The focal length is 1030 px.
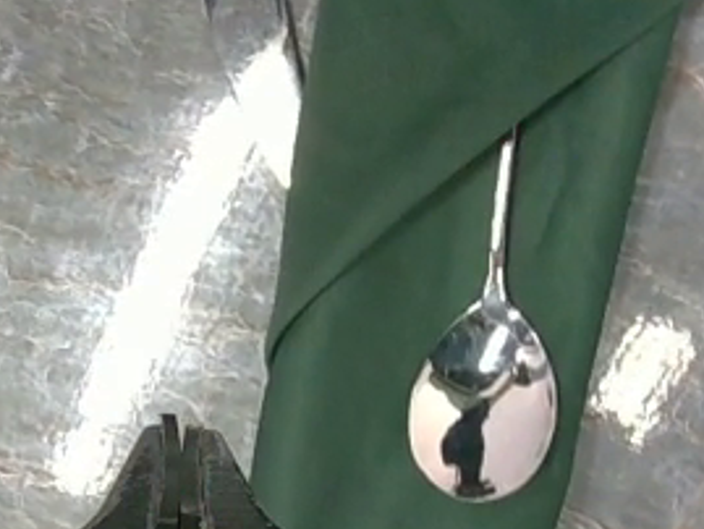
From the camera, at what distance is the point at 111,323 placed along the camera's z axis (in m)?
0.300

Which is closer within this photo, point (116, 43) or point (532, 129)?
point (532, 129)

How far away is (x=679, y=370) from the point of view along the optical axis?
0.273m

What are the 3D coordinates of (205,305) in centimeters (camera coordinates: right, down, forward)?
(-4.3, 1.2, 29.4)

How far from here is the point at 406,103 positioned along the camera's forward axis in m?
0.261

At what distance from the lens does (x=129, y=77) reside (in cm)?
29.3

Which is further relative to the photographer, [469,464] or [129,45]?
[129,45]

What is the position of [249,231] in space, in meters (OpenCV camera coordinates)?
(-0.029, -0.009, 0.290)

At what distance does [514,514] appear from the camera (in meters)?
0.262

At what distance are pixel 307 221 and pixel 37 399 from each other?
107 mm

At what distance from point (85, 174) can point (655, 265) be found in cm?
15.9

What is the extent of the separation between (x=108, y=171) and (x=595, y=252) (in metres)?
0.137

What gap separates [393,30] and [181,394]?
0.119 m

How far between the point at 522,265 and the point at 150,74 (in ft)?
0.383

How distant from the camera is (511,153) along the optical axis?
261mm

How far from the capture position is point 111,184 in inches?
11.67

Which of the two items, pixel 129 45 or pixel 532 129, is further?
pixel 129 45

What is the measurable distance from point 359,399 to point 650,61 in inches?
4.27

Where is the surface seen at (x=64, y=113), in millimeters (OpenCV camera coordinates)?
(-85, -45, 297)

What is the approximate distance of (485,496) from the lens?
10.11 inches

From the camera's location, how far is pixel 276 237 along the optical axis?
0.289m
